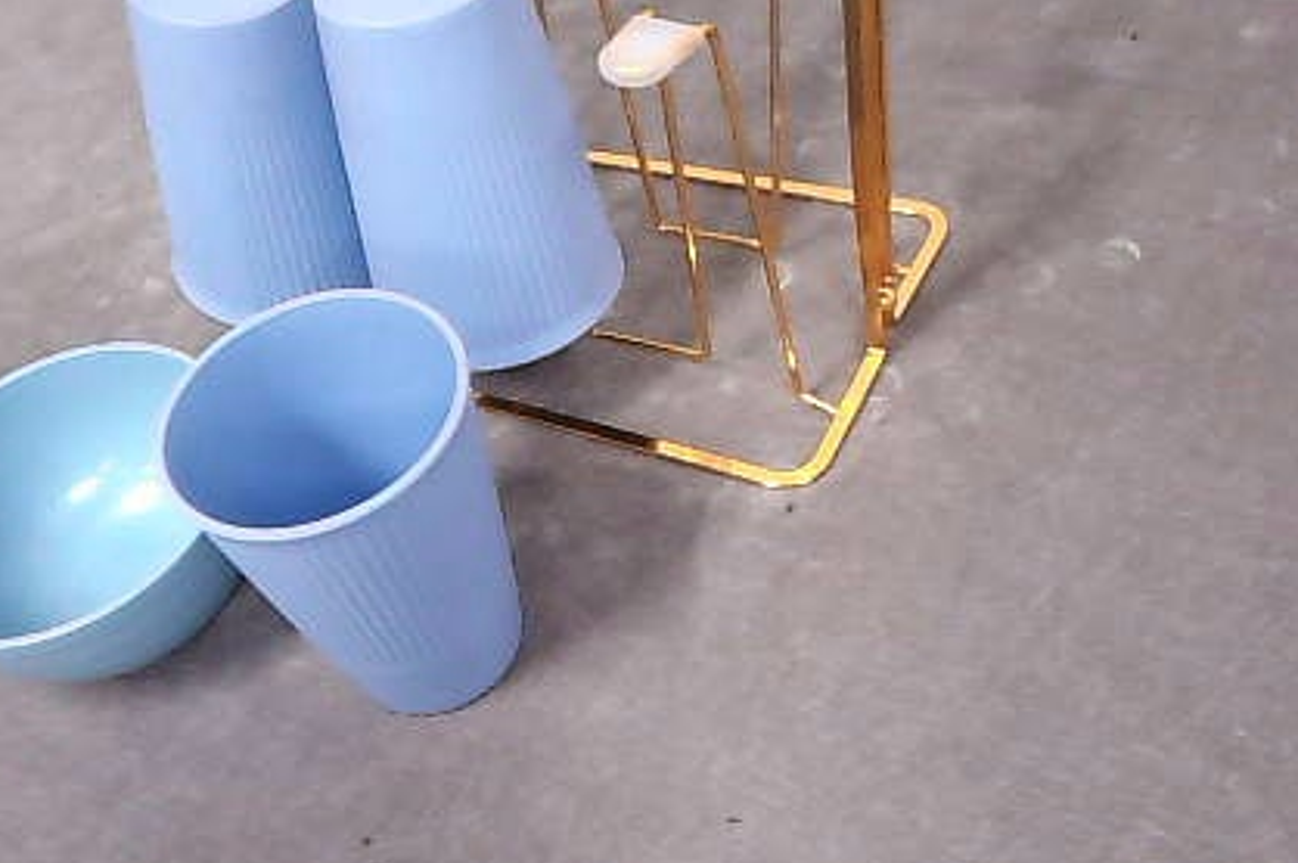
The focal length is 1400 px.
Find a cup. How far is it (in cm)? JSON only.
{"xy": [321, 442], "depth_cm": 38.8}
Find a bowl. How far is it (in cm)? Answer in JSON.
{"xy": [38, 551], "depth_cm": 47.4}
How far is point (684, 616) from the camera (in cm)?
41.4
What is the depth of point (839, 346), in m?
0.459
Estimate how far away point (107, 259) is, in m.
0.590
